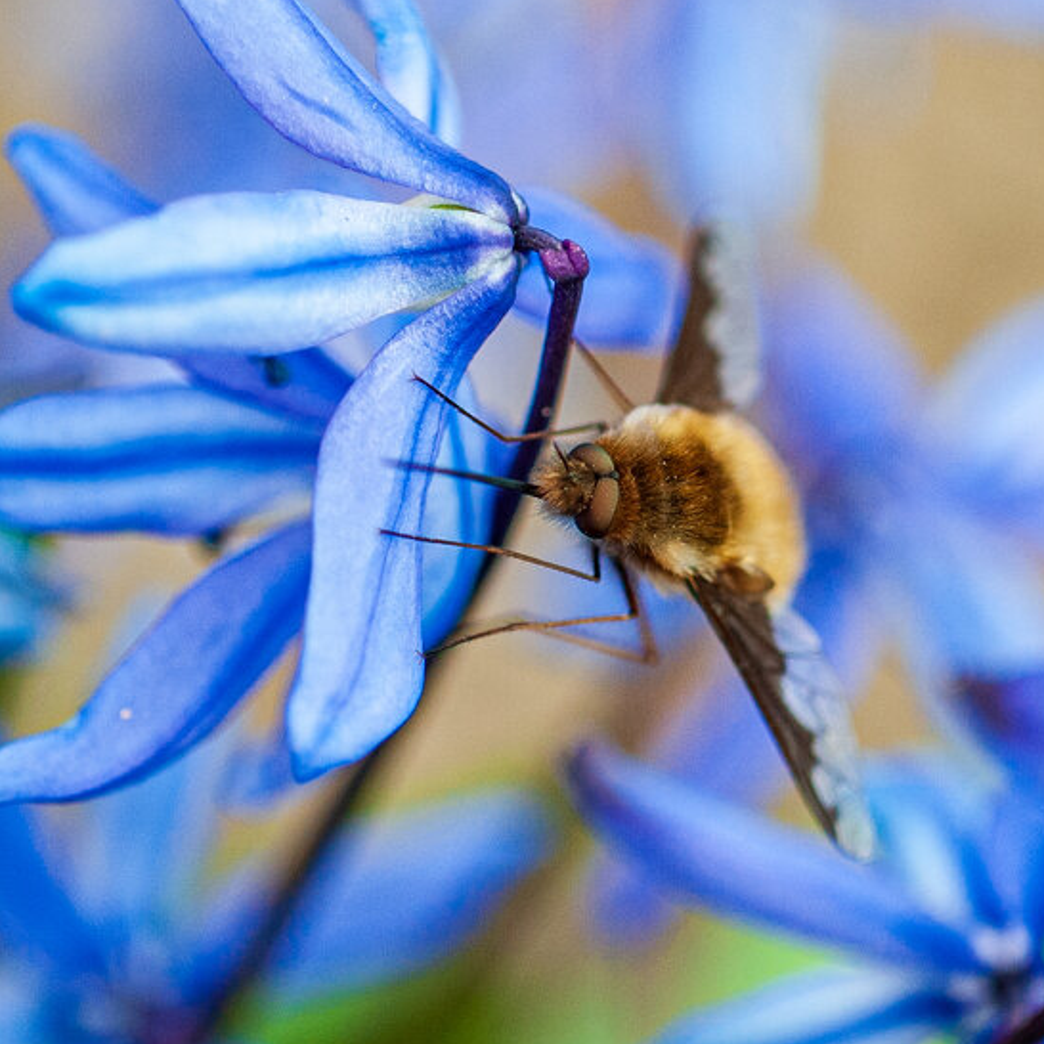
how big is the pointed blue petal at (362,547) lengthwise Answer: 1.5 cm
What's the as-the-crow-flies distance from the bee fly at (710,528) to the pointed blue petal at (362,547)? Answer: 1.6 cm
